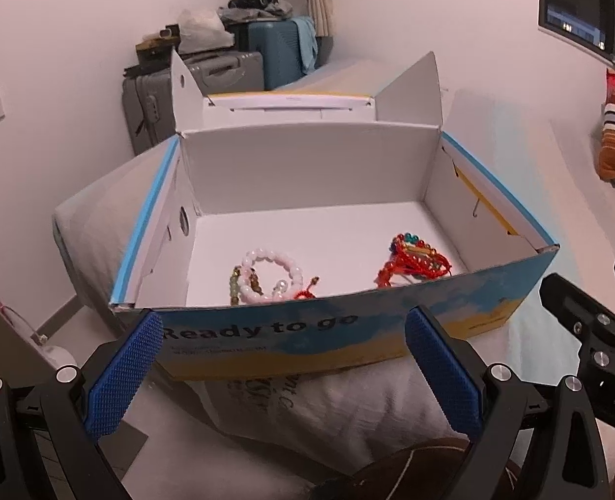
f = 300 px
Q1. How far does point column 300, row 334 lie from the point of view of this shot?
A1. 186 mm

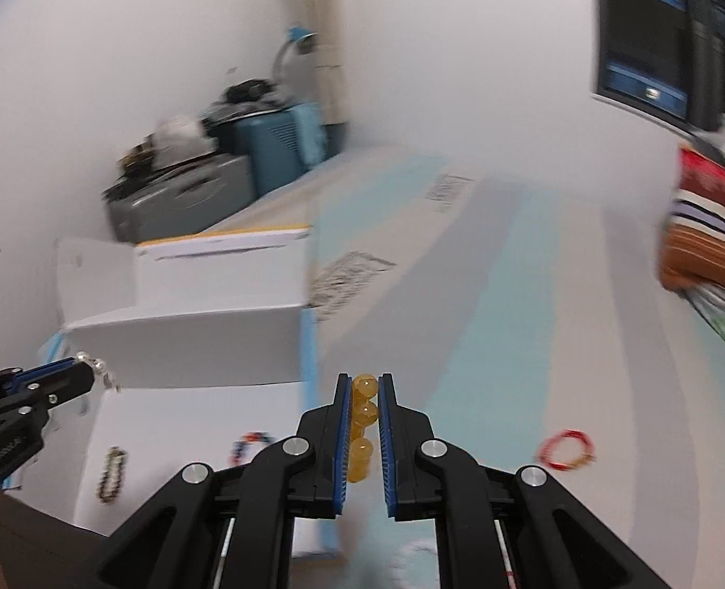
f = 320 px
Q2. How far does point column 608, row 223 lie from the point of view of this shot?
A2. 811 mm

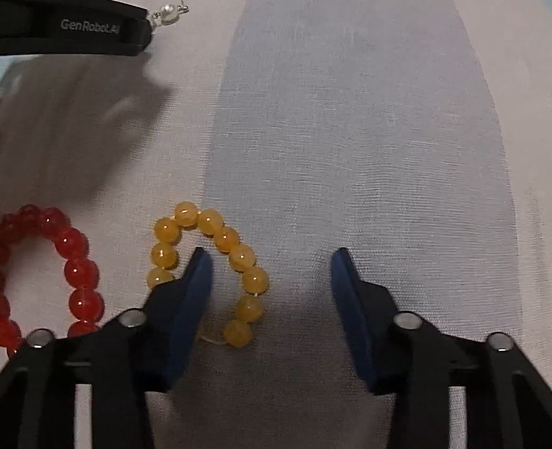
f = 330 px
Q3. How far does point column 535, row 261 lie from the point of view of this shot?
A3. 119 mm

